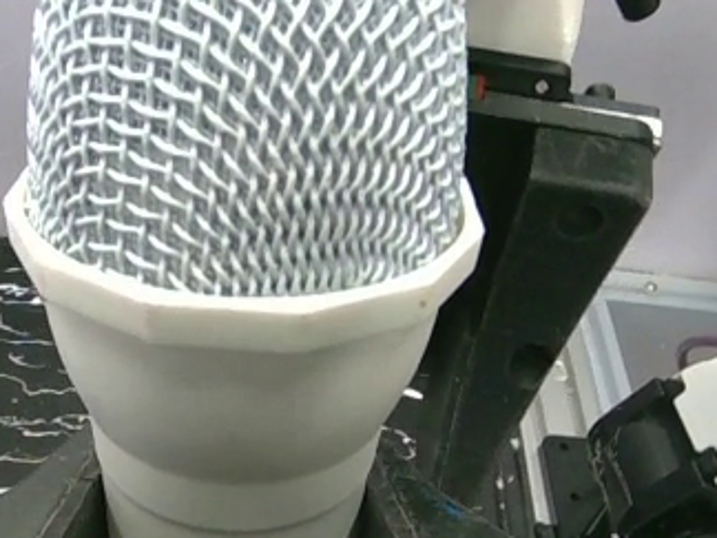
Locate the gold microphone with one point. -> not visible
Give the pixel coordinates of the white microphone. -> (251, 191)
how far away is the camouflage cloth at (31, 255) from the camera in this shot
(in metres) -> no camouflage cloth visible
